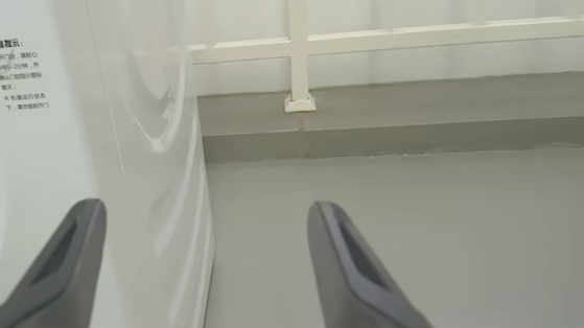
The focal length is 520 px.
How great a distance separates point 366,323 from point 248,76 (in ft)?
4.306

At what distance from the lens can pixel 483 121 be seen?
120.4 centimetres

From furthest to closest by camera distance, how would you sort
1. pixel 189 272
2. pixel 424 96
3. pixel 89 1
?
pixel 424 96
pixel 189 272
pixel 89 1

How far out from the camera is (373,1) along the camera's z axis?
1295 millimetres

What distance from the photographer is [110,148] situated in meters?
0.361

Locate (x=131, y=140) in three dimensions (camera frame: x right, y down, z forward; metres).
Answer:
(-0.136, -0.020, 0.418)

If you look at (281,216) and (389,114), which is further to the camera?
(389,114)

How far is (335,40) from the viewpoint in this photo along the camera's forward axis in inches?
49.27

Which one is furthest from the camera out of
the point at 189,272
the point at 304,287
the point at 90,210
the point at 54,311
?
the point at 304,287

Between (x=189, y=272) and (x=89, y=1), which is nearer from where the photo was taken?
(x=89, y=1)

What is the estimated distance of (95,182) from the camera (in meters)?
0.337

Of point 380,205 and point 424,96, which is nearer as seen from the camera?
point 380,205

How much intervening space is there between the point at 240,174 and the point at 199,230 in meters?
0.431

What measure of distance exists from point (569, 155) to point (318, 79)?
59.3 centimetres

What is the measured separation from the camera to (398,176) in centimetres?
114.2

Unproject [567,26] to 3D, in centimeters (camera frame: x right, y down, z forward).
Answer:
(59.8, -30.3, 125.8)

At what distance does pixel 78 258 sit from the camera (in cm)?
8.3

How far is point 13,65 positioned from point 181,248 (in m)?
0.353

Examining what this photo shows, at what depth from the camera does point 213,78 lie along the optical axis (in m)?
1.365

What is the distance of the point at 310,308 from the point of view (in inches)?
31.29

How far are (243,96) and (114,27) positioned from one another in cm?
99.7

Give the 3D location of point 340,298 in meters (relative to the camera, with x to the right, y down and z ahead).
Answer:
(0.008, 0.023, 0.091)

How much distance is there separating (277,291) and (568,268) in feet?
1.476
